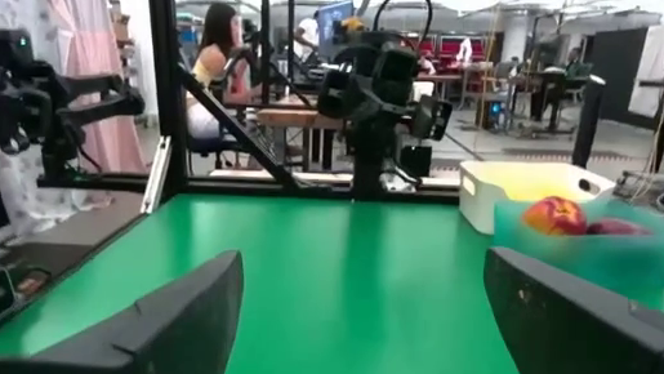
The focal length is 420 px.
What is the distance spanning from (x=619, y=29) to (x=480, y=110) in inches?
68.87

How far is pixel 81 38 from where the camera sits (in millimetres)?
3078

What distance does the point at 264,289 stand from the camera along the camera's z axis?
0.443 m

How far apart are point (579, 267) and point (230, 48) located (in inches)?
87.25

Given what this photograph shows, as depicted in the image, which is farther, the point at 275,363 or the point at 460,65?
the point at 460,65

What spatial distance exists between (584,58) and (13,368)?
5.957 m

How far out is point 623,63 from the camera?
16.025 feet

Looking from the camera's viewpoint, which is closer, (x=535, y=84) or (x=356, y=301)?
(x=356, y=301)

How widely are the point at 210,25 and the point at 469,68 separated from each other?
3.642 metres

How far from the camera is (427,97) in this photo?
0.578 m

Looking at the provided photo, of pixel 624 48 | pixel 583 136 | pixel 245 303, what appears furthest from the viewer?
pixel 624 48

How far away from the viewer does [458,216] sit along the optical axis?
0.704m

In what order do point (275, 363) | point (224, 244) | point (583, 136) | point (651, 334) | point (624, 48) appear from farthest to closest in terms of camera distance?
point (624, 48)
point (583, 136)
point (224, 244)
point (275, 363)
point (651, 334)

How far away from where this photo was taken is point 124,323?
0.217 ft

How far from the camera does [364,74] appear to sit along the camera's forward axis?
0.615 metres

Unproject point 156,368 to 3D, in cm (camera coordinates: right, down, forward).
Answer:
(-2.8, 2.9, 6.4)

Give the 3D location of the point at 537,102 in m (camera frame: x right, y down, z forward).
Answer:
(2.471, -1.017, 5.121)

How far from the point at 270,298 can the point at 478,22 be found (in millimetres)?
5579

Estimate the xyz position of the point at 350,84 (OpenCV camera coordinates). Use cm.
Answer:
(2.3, -13.6, 55.6)

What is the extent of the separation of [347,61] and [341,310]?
35.9cm

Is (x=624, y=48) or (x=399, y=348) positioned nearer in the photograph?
(x=399, y=348)

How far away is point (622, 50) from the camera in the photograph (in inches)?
192.77

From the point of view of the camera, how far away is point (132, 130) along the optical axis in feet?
11.496
